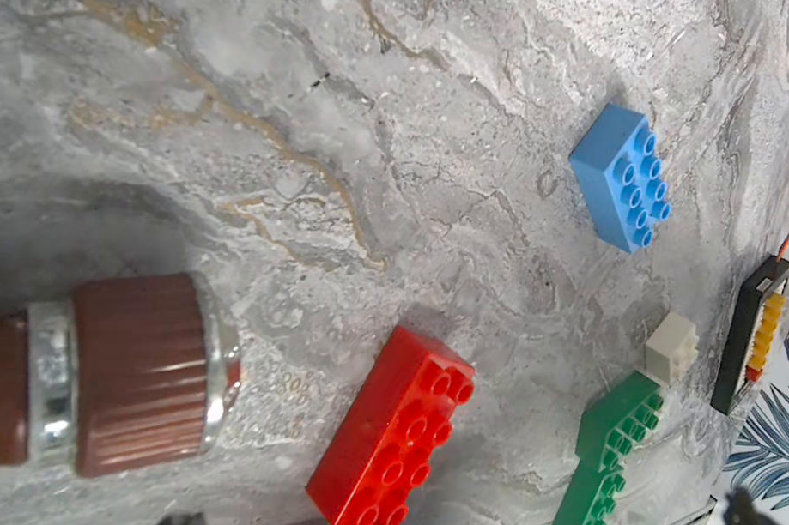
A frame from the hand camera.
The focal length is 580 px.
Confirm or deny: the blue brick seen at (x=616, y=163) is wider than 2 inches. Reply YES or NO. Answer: NO
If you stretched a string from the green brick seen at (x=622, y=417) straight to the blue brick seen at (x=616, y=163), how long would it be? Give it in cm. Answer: roughly 18.3 centimeters
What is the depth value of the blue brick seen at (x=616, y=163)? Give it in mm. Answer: It's about 237 millimeters away.
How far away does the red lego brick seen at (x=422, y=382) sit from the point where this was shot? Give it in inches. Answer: The camera is 7.8 inches from the red lego brick seen at (x=422, y=382).
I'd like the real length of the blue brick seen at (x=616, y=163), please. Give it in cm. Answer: My estimate is 6.6 centimeters.
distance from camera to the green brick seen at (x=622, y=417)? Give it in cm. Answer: Looks like 35.6 centimeters.
